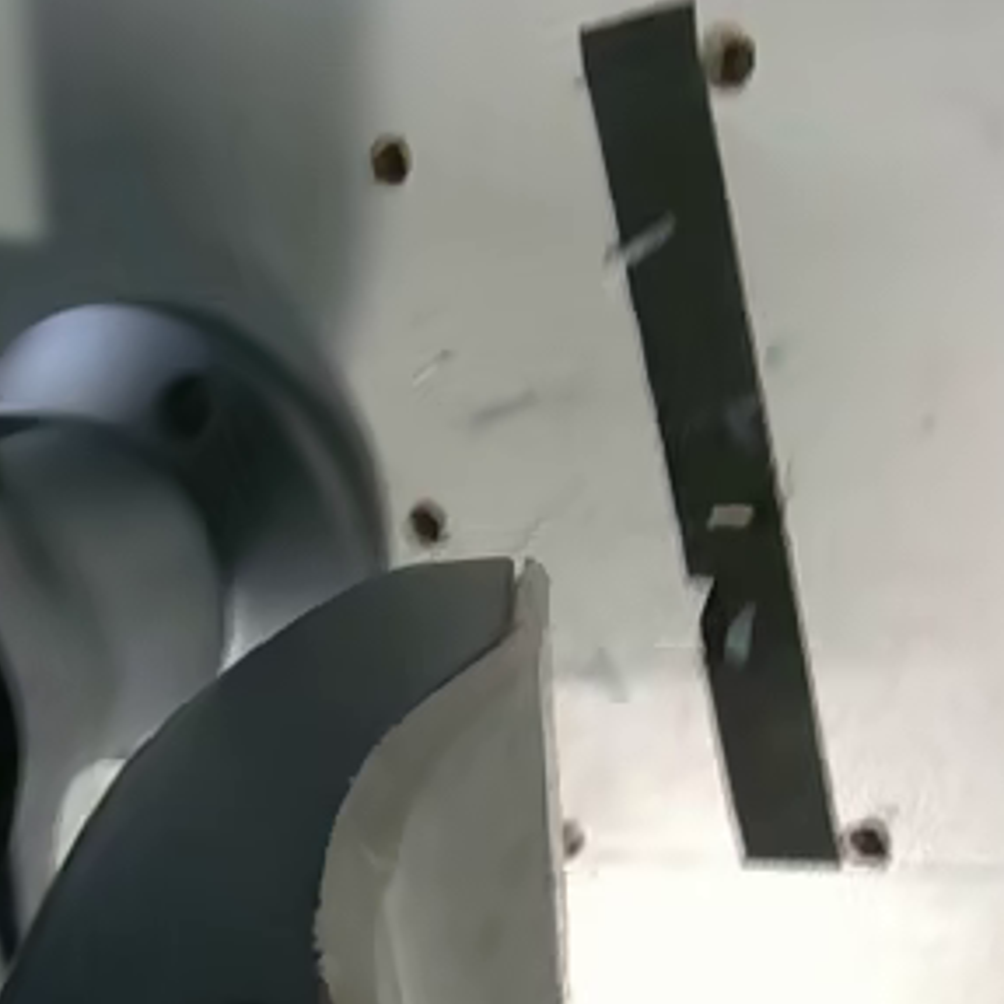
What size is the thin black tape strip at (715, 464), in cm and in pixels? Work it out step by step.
Actual size ≈ 15.0 cm
Endpoints: (635, 19), (786, 859)
Size in pixels = √((786 - 635)² + (859 - 19)²) = 853 px
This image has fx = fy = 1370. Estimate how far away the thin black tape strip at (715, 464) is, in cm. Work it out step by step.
Depth = focal length × actual size / size in pixels = 1370 × 15.0 / 853 = 24.1 cm
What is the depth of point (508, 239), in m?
0.242
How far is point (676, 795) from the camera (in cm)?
27.0
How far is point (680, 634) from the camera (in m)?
0.256
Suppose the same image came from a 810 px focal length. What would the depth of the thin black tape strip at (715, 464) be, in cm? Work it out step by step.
Depth = focal length × actual size / size in pixels = 810 × 15.0 / 853 = 14.2 cm
